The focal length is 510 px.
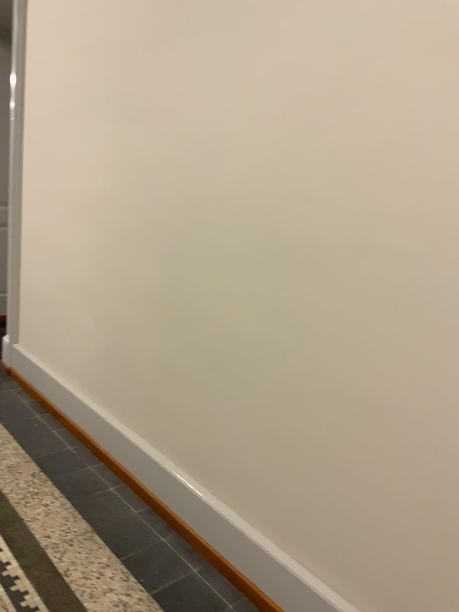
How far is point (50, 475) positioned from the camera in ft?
7.54

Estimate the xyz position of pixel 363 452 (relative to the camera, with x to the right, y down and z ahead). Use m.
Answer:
(0.39, 0.44, 1.45)

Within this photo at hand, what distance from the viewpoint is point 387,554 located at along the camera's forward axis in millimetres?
1418

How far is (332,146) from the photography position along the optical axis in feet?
4.79

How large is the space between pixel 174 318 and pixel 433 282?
1104 millimetres

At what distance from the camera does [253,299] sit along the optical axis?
1.74 metres

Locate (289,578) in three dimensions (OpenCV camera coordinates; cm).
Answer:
(20, 91, 164)

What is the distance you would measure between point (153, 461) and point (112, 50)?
1841mm

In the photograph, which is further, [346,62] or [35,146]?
[35,146]

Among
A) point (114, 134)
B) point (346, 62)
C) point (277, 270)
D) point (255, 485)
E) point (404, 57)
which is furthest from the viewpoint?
point (114, 134)

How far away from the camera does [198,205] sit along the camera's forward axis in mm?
1921

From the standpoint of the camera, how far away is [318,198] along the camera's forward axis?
59.6 inches

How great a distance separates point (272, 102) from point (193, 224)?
551 millimetres

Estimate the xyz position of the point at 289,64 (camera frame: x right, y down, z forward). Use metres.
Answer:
(0.19, -0.72, 1.55)

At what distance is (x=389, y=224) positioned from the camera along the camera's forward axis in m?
1.34

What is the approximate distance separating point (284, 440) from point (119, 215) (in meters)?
1.29

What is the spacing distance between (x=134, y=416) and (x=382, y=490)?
4.25 ft

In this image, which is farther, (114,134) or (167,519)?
(114,134)

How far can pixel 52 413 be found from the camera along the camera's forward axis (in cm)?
286

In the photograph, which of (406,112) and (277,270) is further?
(277,270)

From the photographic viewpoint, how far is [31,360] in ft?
10.6

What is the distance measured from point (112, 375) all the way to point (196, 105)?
4.36 feet

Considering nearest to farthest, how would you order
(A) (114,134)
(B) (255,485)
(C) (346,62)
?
1. (C) (346,62)
2. (B) (255,485)
3. (A) (114,134)
